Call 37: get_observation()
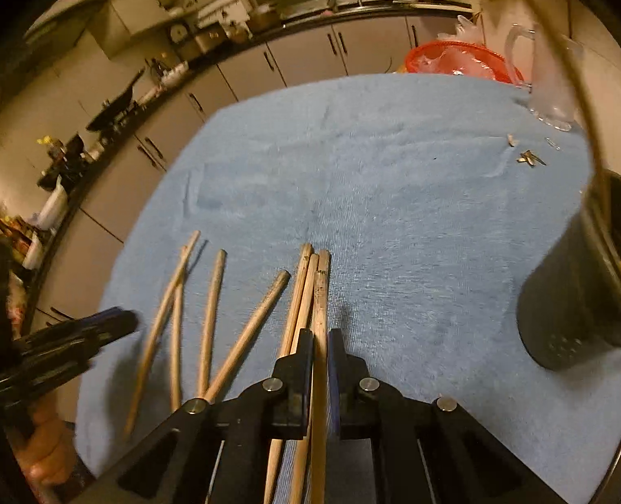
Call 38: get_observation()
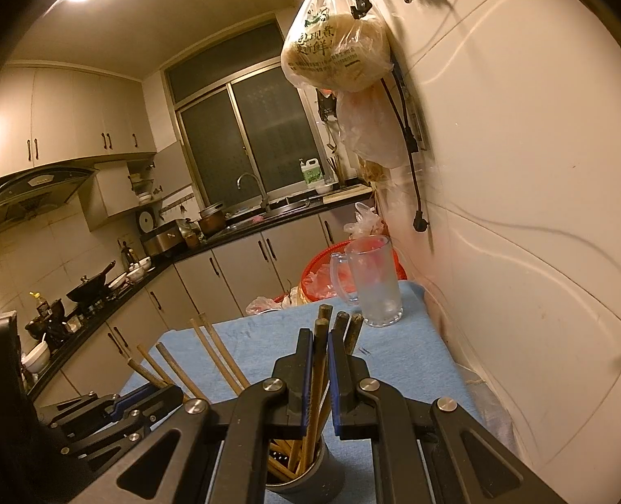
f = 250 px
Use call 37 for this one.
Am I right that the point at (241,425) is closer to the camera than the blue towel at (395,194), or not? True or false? true
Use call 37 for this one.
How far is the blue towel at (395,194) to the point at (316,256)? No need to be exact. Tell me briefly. It's about 8 centimeters.
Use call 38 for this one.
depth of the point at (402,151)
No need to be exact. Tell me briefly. The camera is 53 centimeters from the point at (402,151).
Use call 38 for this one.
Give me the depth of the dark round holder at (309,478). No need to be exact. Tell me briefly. That's 13 centimeters.
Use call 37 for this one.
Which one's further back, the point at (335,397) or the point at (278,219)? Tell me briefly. The point at (278,219), I'd say.
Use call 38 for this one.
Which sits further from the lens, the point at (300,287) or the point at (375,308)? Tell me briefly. The point at (300,287) is farther.
